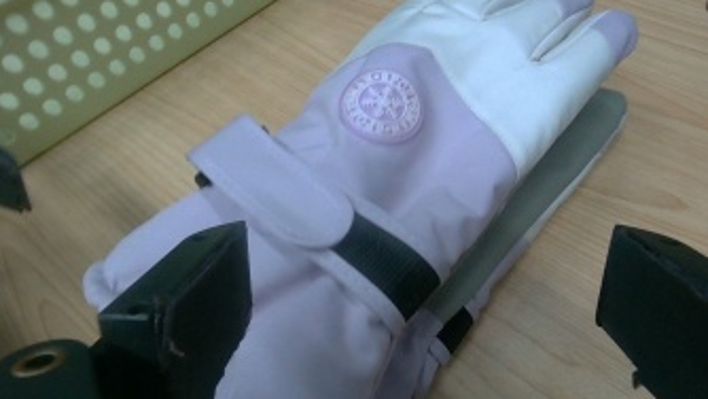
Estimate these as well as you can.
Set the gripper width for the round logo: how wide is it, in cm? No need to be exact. 3
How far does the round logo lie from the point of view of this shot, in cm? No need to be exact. 16
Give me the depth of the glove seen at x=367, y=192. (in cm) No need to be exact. 15
